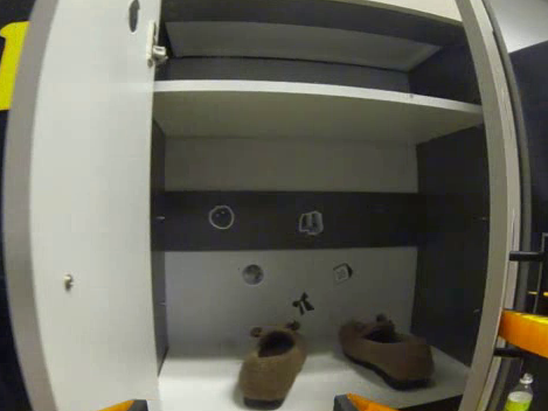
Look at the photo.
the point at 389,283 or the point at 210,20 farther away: The point at 389,283.
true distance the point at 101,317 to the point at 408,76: 76.7 cm.
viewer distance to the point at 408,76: 73.0 cm.
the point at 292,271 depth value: 68.4 cm.
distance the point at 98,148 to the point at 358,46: 56.5 cm.
